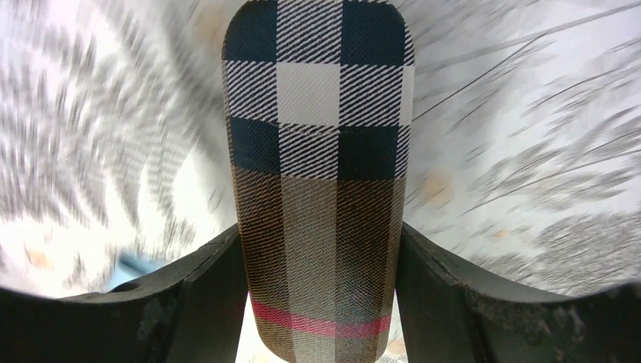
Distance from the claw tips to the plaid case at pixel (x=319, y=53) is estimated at 0.08 m.
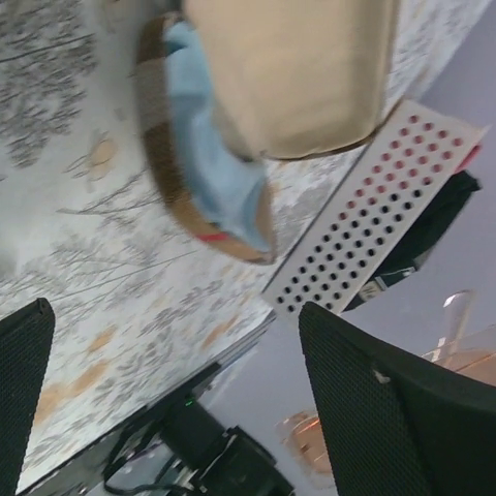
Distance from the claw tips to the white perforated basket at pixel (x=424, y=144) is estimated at 0.41 m.
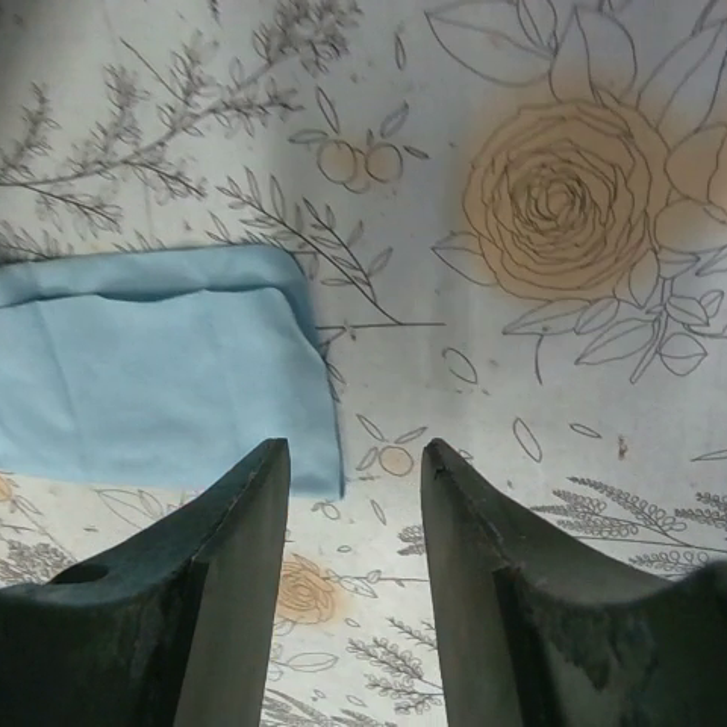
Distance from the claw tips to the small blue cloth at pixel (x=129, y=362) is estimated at 0.08 m.
